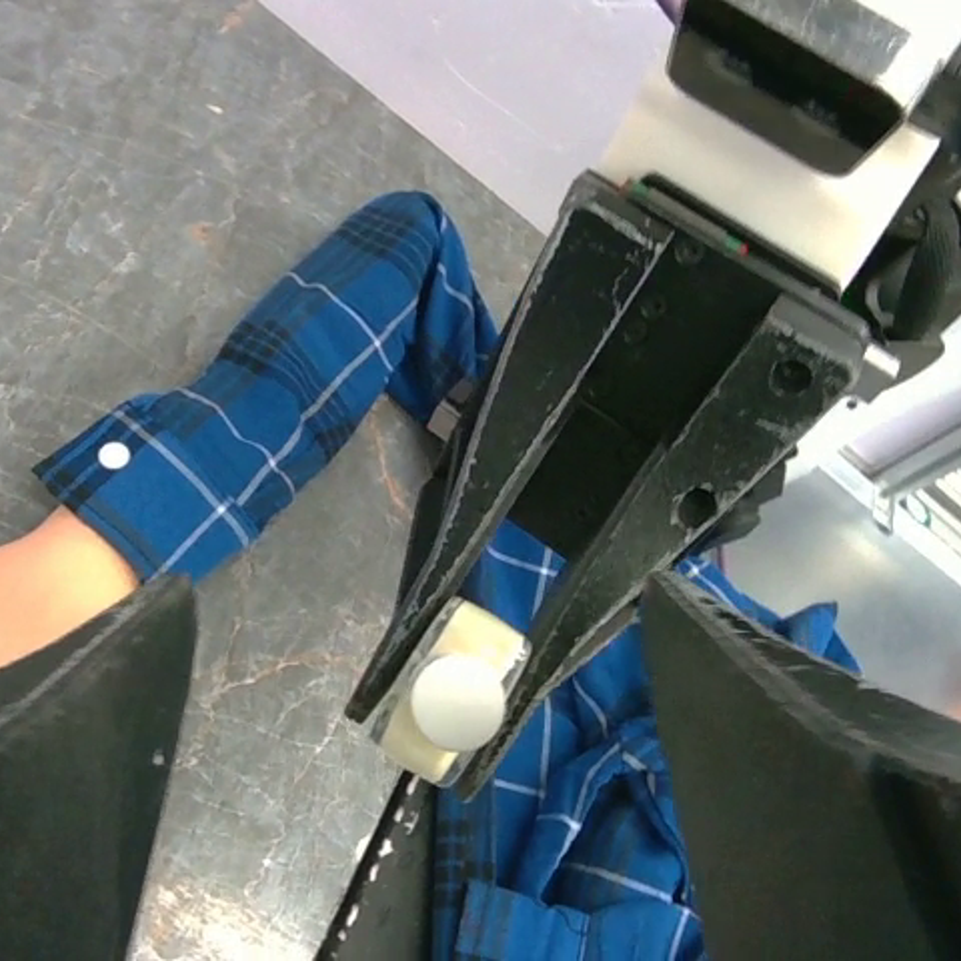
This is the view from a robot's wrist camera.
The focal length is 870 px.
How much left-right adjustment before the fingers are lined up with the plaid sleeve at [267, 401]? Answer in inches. left by 3.1 in
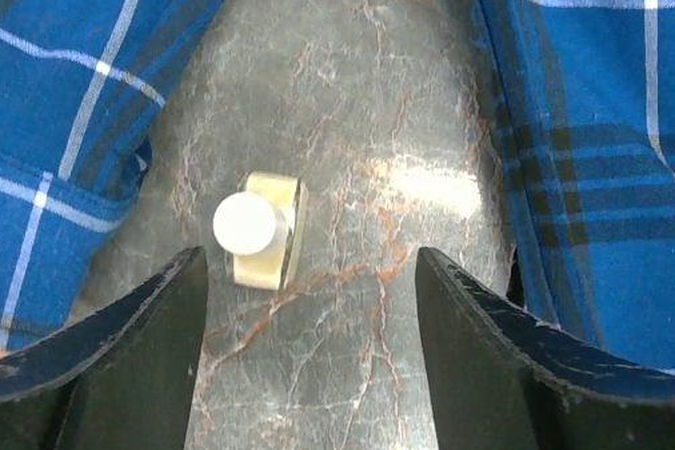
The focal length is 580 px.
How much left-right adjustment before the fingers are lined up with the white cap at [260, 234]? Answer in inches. left by 0.5 in
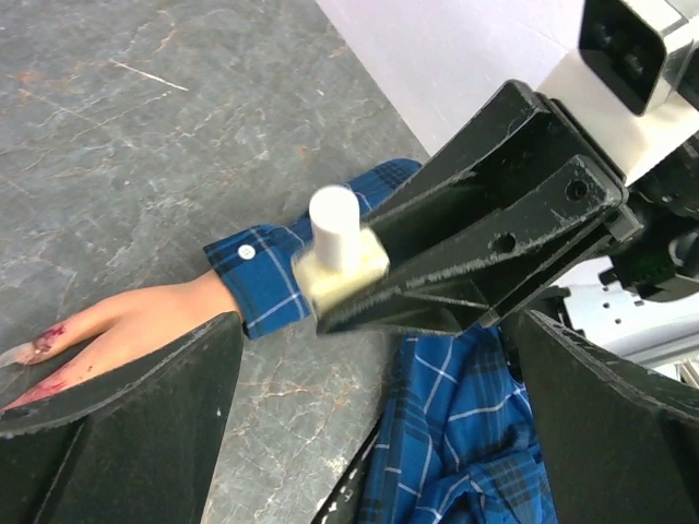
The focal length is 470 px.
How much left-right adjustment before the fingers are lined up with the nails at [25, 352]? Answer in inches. left by 8.2 in
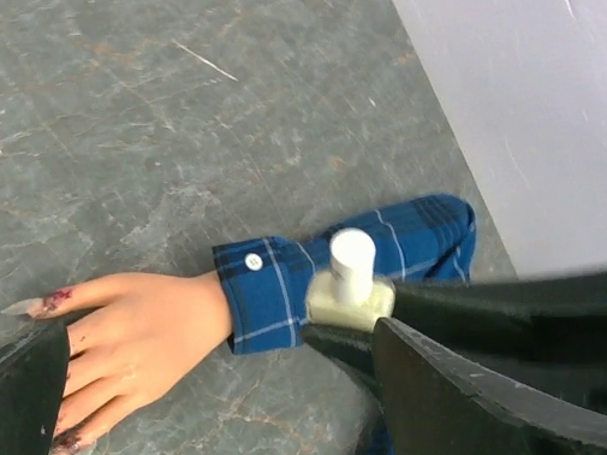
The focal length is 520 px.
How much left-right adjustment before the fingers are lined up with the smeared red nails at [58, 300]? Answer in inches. left by 4.1 in
